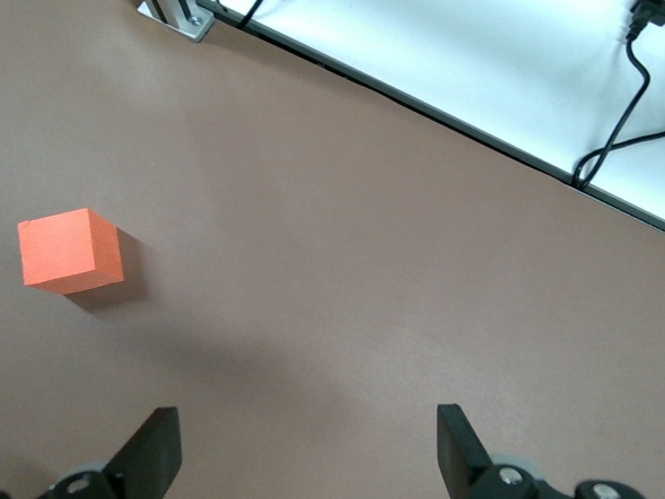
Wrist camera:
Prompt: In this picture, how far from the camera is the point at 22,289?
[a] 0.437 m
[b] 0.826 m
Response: a

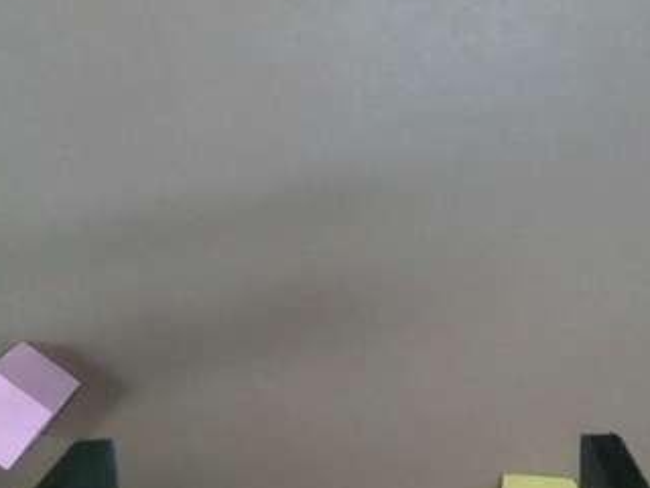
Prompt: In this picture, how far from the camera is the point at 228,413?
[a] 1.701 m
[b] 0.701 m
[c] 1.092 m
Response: b

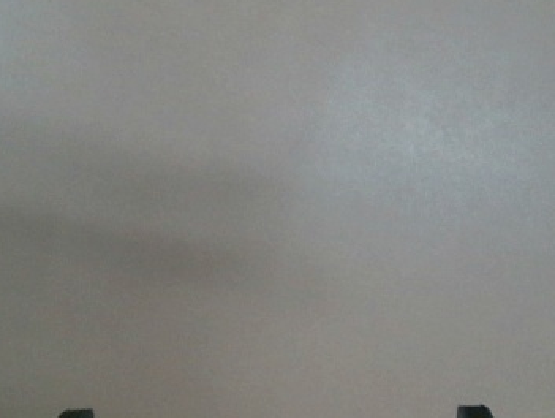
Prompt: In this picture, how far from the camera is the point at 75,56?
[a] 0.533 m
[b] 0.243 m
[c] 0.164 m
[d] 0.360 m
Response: a

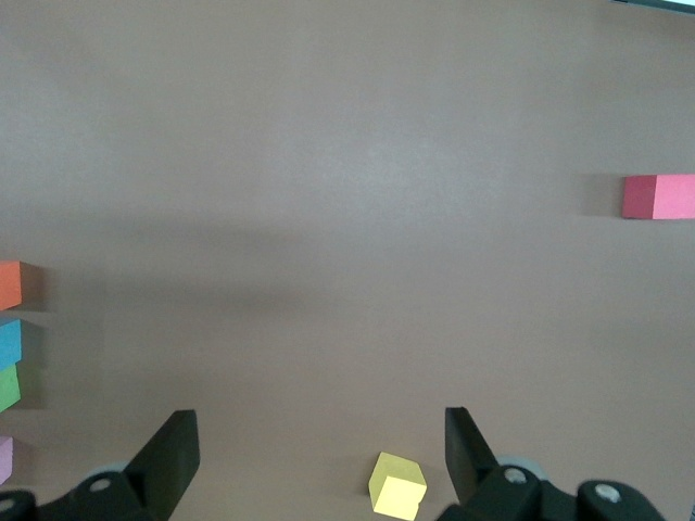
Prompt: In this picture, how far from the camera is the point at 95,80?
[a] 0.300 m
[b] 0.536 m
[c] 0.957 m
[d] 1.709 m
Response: b

